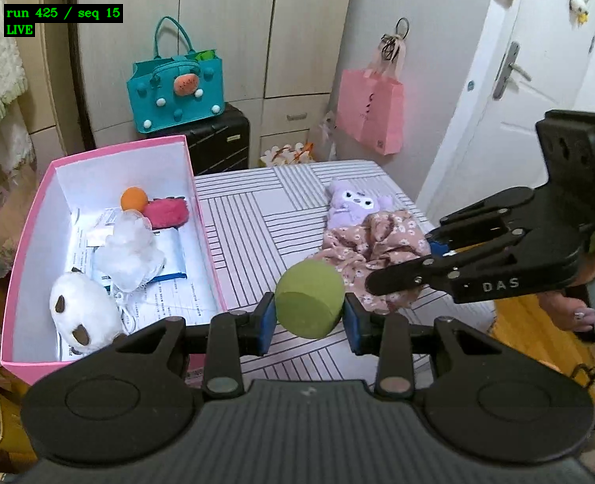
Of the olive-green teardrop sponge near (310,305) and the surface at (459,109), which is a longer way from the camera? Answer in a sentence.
When the olive-green teardrop sponge near (310,305) and the surface at (459,109) are compared by camera distance, the farther is the surface at (459,109).
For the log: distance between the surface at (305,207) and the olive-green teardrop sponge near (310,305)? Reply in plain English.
Straight-line distance, the surface at (305,207) to the olive-green teardrop sponge near (310,305): 0.325 m.
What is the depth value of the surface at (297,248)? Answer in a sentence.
The z-distance from the camera to the surface at (297,248) is 0.395 m.
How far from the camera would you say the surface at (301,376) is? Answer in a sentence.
The estimated depth of the surface at (301,376) from the camera is 0.277 m.
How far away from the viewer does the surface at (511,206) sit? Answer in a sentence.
From where the picture was taken, the surface at (511,206) is about 0.181 m away.
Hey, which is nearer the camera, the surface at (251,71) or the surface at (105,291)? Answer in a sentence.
Of the two, the surface at (251,71) and the surface at (105,291), the one nearest the camera is the surface at (105,291).
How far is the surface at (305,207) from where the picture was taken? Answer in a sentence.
Seen from the camera, the surface at (305,207) lies at a depth of 0.453 m.
